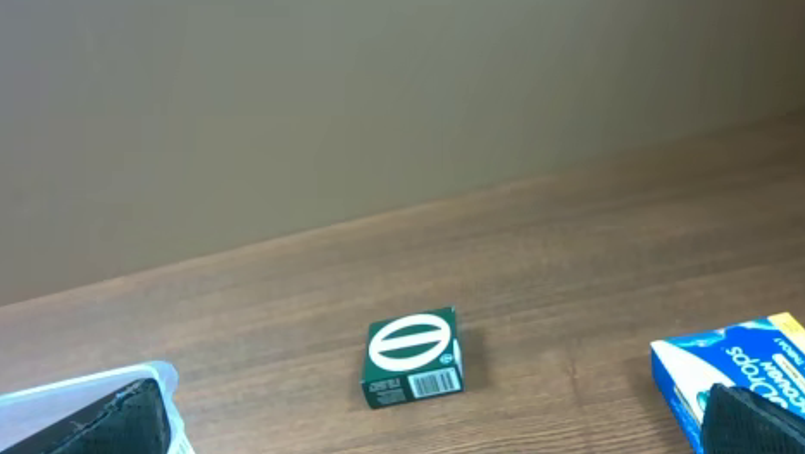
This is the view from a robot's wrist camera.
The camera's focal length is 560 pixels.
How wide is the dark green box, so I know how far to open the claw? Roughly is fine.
approx. 6 cm
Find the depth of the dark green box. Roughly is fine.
approx. 37 cm
